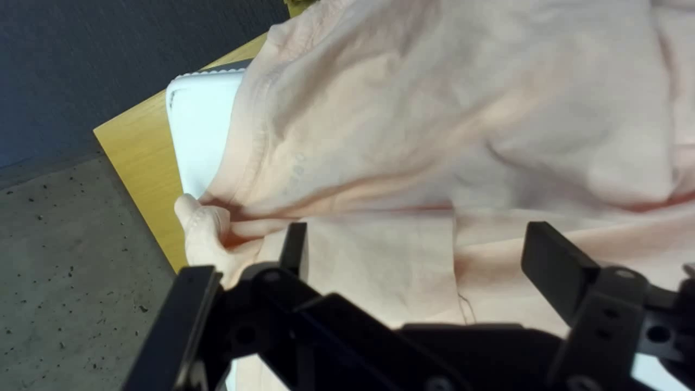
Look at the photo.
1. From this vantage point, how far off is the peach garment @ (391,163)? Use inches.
8.3
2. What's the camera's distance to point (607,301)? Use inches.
3.8
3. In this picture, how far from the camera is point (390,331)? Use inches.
3.4
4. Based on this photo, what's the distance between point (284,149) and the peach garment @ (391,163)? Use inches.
2.4
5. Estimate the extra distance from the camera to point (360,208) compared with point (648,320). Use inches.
4.4
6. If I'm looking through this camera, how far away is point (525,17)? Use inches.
7.2
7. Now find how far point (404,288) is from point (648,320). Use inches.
4.8
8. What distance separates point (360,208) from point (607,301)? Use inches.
5.5
